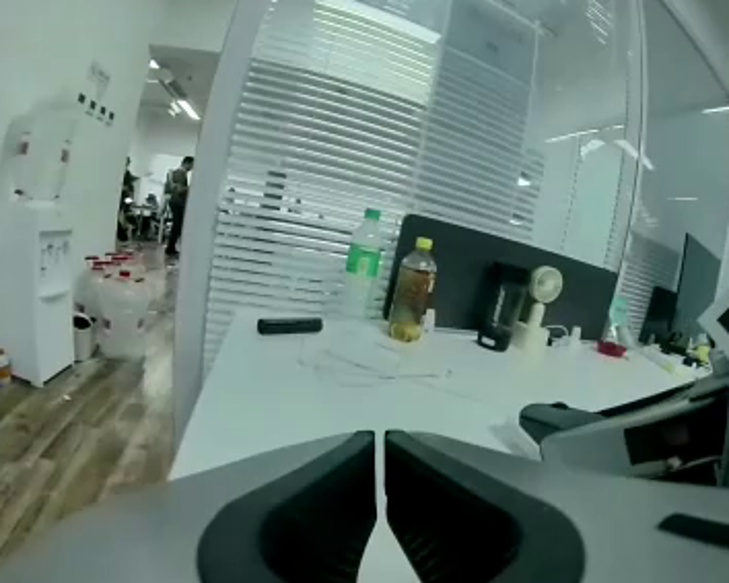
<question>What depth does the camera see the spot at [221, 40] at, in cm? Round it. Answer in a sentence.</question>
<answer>The distance from the camera to the spot at [221, 40] is 188 cm.</answer>
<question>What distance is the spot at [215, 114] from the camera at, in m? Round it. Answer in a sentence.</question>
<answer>The spot at [215, 114] lies at roughly 0.50 m from the camera.</answer>
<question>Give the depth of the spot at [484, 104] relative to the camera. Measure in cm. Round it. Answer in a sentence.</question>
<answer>The z-distance from the camera to the spot at [484, 104] is 69 cm.</answer>
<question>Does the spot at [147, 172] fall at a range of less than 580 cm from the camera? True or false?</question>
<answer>True.</answer>
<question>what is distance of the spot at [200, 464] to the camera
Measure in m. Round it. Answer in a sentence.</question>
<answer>Looking through the camera, the spot at [200, 464] is about 0.21 m away.</answer>
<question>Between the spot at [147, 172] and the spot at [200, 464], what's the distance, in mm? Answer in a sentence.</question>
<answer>The vector from the spot at [147, 172] to the spot at [200, 464] has a length of 3645 mm.</answer>
